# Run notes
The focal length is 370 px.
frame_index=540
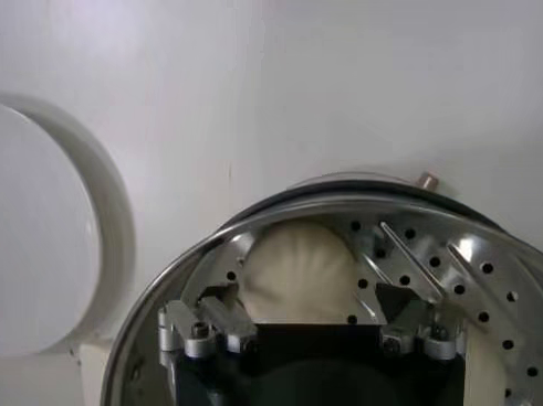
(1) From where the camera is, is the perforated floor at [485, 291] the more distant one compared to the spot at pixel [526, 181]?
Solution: no
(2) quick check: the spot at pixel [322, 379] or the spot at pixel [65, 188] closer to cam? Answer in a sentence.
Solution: Of the spot at pixel [65, 188] and the spot at pixel [322, 379], the one nearer the lens is the spot at pixel [322, 379].
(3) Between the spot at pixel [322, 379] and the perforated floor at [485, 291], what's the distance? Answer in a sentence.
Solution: distance from the spot at pixel [322, 379] to the perforated floor at [485, 291] is roughly 15.6 cm
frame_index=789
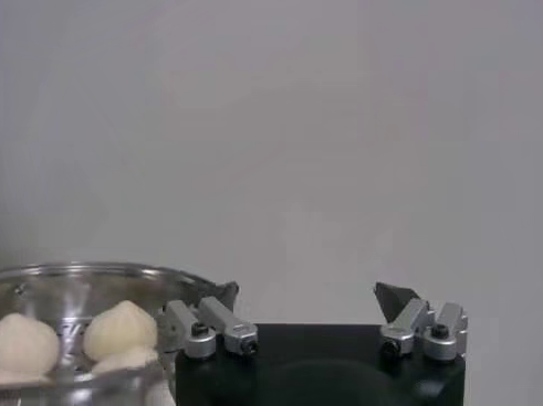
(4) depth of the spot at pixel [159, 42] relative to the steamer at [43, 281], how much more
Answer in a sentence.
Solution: Taking the steamer at [43, 281] as the reference, the spot at pixel [159, 42] is farther away by 27.7 cm.
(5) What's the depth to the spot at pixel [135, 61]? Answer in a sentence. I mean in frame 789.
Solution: The z-distance from the camera to the spot at pixel [135, 61] is 75.3 cm.
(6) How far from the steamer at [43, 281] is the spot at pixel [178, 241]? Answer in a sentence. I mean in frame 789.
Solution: The actual distance between the spot at pixel [178, 241] and the steamer at [43, 281] is close to 27.1 cm.
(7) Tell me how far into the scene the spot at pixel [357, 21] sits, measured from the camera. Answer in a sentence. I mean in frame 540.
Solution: The z-distance from the camera to the spot at pixel [357, 21] is 35.7 cm.
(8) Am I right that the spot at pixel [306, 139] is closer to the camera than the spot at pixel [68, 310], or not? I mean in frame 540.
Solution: yes
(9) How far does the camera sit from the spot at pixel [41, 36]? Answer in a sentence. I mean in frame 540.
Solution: The depth of the spot at pixel [41, 36] is 42.3 cm.
